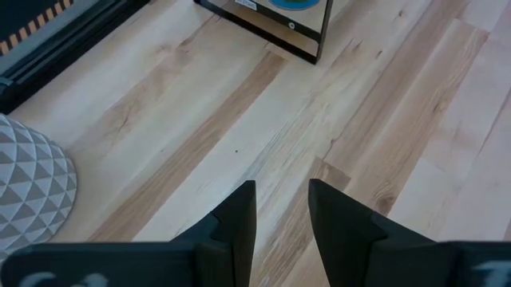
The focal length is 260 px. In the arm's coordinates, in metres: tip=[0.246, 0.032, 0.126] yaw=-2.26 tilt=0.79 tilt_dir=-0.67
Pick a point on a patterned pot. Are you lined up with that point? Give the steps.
Patterned pot: at (37, 174)
Spot straight below the gripper: (272, 232)
Gap right in the picture ~ -0.198 m
Gap up in the picture ~ 0.040 m
Picture right, in the arm's axes = (cos(yaw), sin(yaw)) = (cos(-2.26), sin(-2.26)) = (-0.636, -0.772)
Picture up, in the arm's axes = (-sin(yaw), cos(yaw)) = (0.772, -0.636)
Move = gap right * picture right + gap up * picture up = -0.198 * (-0.636, -0.772) + 0.040 * (0.772, -0.636) = (0.157, 0.127) m
Target = tip + move = (0.246, 0.032) + (0.157, 0.127) = (0.403, 0.159) m
Length of the move = sqrt(0.157**2 + 0.127**2) = 0.202 m
Lined up (within 0.02 m)? 0.202 >= 0.02, so no
